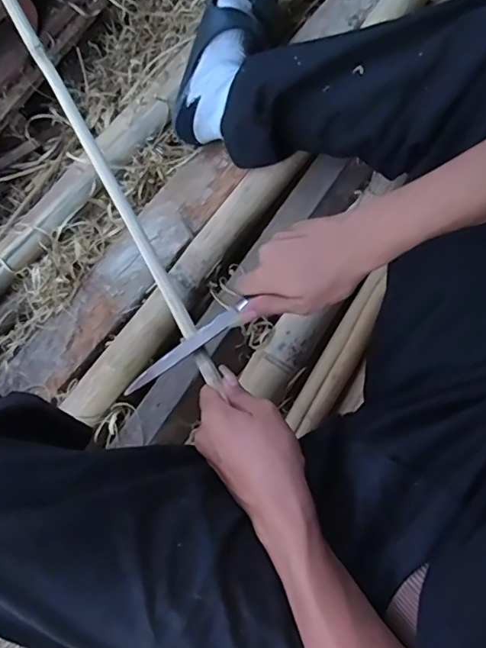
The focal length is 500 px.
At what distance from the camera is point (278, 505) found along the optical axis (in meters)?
0.363

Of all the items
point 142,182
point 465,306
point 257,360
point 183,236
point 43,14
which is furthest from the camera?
point 43,14

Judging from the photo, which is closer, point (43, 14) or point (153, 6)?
point (43, 14)

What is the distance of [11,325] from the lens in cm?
73.1

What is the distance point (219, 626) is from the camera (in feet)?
1.123

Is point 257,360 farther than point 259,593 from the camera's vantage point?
Yes

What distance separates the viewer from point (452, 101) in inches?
16.63

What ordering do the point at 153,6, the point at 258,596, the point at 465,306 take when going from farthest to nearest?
1. the point at 153,6
2. the point at 465,306
3. the point at 258,596

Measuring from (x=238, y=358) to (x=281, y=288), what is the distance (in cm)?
19.8

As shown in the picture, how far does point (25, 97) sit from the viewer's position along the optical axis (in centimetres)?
88.4

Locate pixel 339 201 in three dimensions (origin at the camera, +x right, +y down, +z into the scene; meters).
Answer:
(0.121, -0.154, 0.628)

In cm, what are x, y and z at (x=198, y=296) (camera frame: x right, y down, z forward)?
(-5.5, -3.5, 62.8)

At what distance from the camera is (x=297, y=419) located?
1.859ft

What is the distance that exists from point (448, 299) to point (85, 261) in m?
0.501

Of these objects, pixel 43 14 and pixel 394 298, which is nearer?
pixel 394 298

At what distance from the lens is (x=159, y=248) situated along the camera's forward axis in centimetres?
67.2

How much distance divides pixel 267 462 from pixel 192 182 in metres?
0.451

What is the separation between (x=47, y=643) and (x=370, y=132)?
19.36 inches

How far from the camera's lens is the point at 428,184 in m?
0.381

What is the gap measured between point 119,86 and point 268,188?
1.682ft

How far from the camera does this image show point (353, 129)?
1.659 ft

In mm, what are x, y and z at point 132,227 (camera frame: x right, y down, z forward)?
(-110, -96, 498)

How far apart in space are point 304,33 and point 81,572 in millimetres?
753
